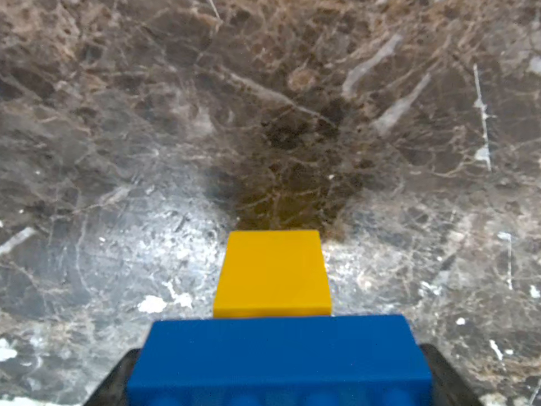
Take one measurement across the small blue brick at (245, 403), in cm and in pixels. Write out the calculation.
Physical span ≈ 6.3 cm
Endpoints: (129, 403), (429, 403)
Span in the image = 429 - 129 = 300 px
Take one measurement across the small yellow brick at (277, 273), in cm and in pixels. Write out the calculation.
Physical span ≈ 3.1 cm
Endpoints: (221, 274), (326, 273)
Span in the image = √((326 - 221)² + (274 - 273)²) = 105 px
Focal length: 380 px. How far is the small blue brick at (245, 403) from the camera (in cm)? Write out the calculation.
Depth = focal length · physical span / span in the image = 380 · 6.3 / 300 = 8.0 cm
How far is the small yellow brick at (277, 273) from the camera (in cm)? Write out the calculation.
Depth = focal length · physical span / span in the image = 380 · 3.1 / 105 = 11.2 cm
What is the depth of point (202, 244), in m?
0.14
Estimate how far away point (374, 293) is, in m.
0.14
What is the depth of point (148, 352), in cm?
8.6
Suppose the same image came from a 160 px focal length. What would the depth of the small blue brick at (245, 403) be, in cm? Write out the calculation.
Depth = focal length · physical span / span in the image = 160 · 6.3 / 300 = 3.4 cm
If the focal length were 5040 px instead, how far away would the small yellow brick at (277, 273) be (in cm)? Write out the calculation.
Depth = focal length · physical span / span in the image = 5040 · 3.1 / 105 = 148.8 cm
